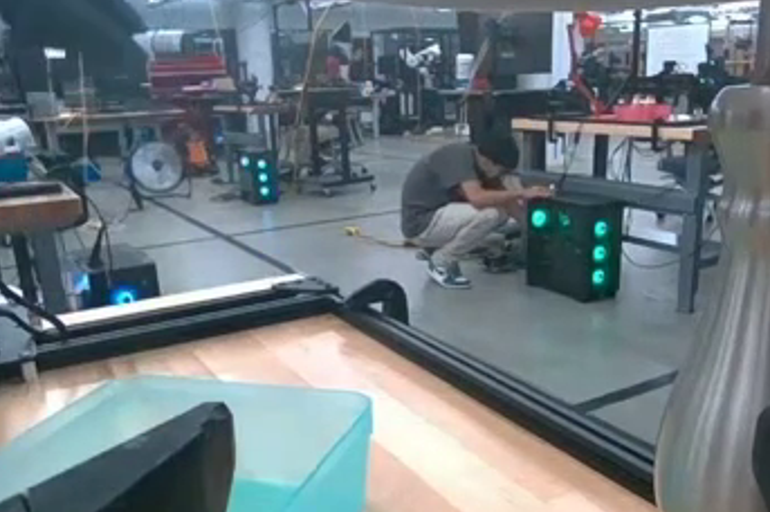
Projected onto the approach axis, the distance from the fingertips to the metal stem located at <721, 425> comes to 9cm.
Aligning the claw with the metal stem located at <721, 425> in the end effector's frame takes 7cm to the right and 4cm down.
